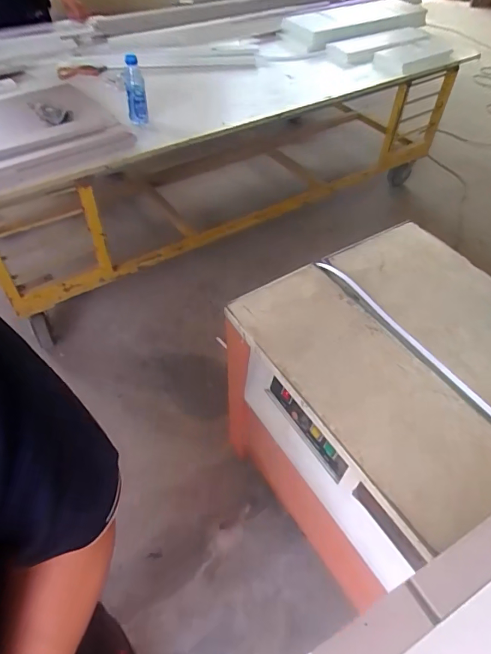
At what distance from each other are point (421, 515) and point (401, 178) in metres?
2.137

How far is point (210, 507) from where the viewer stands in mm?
1346

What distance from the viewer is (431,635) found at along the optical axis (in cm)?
48.4

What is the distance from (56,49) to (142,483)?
5.365 ft

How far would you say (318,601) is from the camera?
3.722 ft

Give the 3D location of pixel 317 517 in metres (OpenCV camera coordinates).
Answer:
(0.214, 0.565, 1.299)

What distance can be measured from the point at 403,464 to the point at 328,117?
2403mm

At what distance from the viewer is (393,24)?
6.998 feet

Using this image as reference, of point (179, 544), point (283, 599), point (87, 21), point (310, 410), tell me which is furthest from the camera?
point (87, 21)

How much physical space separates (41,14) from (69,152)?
939 millimetres

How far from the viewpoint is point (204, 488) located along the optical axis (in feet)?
4.512

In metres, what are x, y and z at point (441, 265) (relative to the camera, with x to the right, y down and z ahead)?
(0.463, -0.145, 1.034)

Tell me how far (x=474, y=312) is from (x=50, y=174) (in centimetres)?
115.5

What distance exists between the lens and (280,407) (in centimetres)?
96.0

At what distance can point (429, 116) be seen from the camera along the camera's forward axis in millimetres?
2269

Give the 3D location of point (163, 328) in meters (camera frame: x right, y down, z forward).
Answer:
(-0.335, 0.008, 1.801)

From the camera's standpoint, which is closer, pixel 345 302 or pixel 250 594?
pixel 345 302

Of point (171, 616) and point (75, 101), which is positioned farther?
point (75, 101)

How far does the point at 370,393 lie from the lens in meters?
0.825

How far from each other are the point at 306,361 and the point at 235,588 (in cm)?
75.2

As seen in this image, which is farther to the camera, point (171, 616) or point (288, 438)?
point (171, 616)

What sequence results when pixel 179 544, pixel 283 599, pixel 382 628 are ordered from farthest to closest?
pixel 179 544, pixel 283 599, pixel 382 628

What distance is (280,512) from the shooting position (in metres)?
1.329
